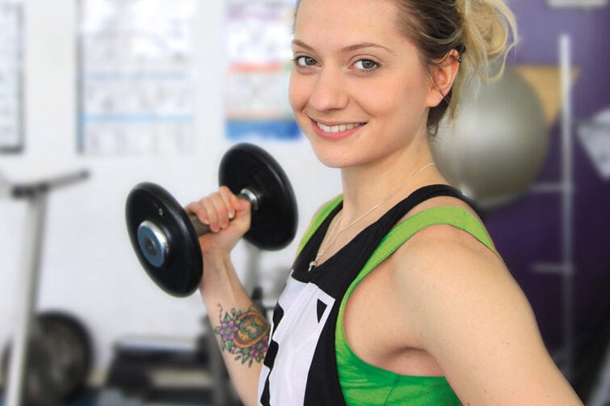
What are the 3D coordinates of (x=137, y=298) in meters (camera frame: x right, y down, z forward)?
(-0.67, 0.38, 2.72)

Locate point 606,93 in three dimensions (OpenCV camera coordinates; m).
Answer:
(1.11, -0.40, 2.49)

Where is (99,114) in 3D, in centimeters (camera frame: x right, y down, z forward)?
(-81, -35, 268)

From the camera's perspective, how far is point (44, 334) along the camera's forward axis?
2618 millimetres

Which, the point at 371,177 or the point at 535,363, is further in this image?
the point at 371,177

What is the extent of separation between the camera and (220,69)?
8.61ft

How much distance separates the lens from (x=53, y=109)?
2694 mm

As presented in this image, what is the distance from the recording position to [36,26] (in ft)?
8.75

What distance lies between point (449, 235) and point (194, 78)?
2182mm

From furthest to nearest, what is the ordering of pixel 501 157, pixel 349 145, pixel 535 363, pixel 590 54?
pixel 590 54, pixel 501 157, pixel 349 145, pixel 535 363

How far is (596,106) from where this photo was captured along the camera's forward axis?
2.50 meters

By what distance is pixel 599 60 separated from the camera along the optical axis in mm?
2479

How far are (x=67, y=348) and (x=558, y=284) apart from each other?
6.20ft

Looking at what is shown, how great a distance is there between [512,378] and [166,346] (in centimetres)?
208

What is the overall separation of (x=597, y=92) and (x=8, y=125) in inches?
89.4

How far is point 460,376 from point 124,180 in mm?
2318

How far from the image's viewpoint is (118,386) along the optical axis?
2399 mm

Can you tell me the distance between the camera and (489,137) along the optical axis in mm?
2046

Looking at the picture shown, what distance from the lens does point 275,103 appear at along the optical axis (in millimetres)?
2617

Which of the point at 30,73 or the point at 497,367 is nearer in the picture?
the point at 497,367

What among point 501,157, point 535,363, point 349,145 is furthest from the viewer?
point 501,157

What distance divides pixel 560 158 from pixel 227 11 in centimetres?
137

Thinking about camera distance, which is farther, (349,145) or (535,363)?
(349,145)
